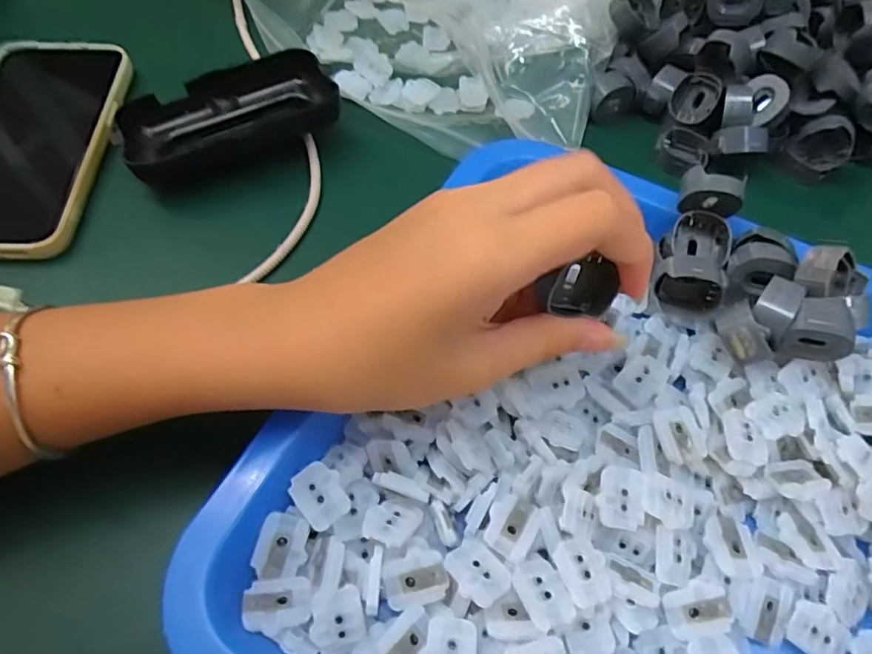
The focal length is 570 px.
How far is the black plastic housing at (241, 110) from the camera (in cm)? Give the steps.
Edge pixels: (123, 158), (336, 83)
Physical span ≈ 11.7 cm
Span in the image = √((336 - 123)² + (158 - 83)²) = 226 px
Distance from the camera = focal length · physical span / span in the image = 570 · 11.7 / 226 = 29.5 cm
